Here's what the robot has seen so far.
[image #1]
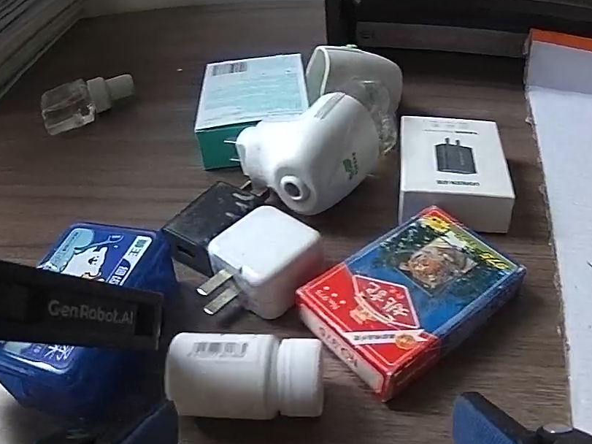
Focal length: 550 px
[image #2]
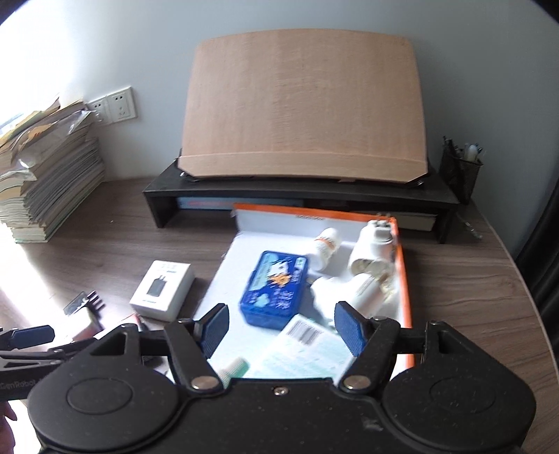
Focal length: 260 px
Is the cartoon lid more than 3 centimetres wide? yes
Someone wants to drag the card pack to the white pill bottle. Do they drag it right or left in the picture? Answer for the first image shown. left
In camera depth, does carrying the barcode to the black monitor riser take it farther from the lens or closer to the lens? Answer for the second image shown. farther
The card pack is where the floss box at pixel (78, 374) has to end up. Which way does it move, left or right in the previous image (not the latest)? right
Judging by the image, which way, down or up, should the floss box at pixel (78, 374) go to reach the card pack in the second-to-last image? up
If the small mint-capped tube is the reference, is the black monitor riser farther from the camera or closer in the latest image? farther
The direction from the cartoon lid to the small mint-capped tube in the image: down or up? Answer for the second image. down
